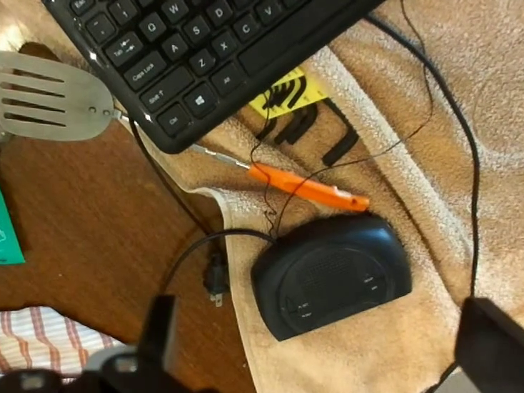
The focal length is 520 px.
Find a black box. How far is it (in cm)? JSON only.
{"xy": [333, 277], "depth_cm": 44.7}
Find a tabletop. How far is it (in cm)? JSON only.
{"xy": [91, 243], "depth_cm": 46.8}
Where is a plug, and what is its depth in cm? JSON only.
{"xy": [217, 277], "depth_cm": 47.2}
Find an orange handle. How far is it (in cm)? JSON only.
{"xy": [312, 186], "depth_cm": 42.8}
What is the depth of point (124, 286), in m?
0.49
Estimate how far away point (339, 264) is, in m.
0.44
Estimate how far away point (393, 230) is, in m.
0.45
